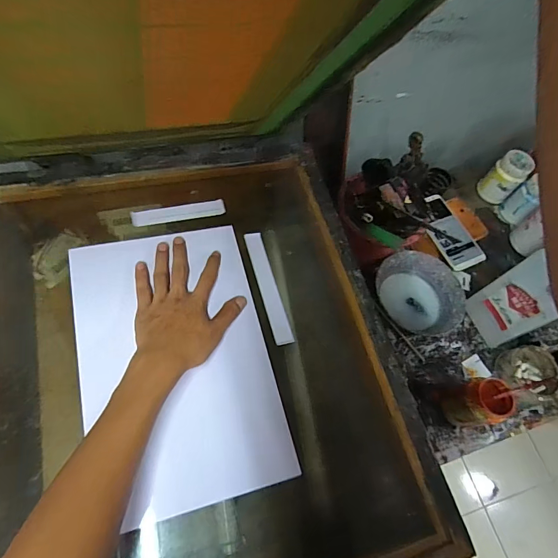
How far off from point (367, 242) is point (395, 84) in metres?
0.329

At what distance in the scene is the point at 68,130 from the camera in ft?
1.259

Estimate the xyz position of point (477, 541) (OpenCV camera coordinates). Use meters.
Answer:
(0.662, 0.875, 1.269)

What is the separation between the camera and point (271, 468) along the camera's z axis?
416 millimetres

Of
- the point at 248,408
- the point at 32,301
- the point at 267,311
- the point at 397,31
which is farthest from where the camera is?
the point at 32,301

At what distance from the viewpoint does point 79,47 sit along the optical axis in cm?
25.4

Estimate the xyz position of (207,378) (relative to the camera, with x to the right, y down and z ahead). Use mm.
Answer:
(-83, 115, 439)

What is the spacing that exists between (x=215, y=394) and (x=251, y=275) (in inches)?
6.40

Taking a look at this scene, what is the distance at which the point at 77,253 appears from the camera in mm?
479

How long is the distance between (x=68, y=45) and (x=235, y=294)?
0.312 metres

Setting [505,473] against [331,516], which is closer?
[331,516]

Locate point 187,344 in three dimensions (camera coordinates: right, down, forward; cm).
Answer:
(-9.9, 7.1, 41.1)

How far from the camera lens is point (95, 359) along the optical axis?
431 millimetres

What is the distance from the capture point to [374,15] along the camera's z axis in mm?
262

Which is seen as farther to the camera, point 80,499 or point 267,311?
point 267,311

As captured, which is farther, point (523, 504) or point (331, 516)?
point (523, 504)

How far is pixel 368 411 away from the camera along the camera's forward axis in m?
0.584

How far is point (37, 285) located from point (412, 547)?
2.014 feet

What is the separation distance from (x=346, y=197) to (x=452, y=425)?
1.332ft

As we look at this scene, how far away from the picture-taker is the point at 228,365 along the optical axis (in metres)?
0.448

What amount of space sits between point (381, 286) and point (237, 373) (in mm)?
350

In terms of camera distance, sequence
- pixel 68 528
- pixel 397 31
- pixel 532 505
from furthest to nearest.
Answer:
pixel 532 505, pixel 397 31, pixel 68 528

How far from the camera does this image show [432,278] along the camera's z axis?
69.7 centimetres
